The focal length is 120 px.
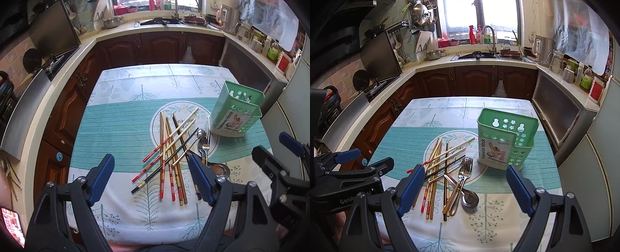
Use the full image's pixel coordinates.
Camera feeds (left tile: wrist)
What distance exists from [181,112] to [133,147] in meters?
0.175

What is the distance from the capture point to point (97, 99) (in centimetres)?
41.2

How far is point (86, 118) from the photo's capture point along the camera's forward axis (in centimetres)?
36.5

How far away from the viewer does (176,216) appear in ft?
0.656

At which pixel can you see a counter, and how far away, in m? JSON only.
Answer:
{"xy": [64, 81], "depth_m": 0.391}

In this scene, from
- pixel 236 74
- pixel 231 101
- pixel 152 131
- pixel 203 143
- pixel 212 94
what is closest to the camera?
pixel 231 101

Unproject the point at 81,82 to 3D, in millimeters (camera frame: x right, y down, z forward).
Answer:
(-401, -227, 561)

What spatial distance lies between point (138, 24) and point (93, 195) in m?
1.193

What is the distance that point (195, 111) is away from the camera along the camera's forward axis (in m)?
0.352

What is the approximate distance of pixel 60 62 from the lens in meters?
0.485

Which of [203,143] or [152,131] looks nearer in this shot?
[203,143]

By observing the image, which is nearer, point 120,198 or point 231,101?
point 231,101

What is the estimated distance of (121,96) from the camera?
40.9 cm

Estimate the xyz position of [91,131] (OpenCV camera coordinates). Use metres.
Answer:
(-0.189, 0.029, 0.336)

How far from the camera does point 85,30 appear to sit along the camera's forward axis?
2.288ft

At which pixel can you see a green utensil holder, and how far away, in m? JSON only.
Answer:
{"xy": [235, 114], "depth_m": 0.217}

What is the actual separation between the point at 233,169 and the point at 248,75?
72.2 centimetres

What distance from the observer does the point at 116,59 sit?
34.26 inches

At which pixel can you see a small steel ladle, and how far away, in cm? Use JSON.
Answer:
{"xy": [219, 170], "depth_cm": 23.2}

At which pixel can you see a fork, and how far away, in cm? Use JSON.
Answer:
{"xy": [207, 139], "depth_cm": 29.1}

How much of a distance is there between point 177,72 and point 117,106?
0.943 ft
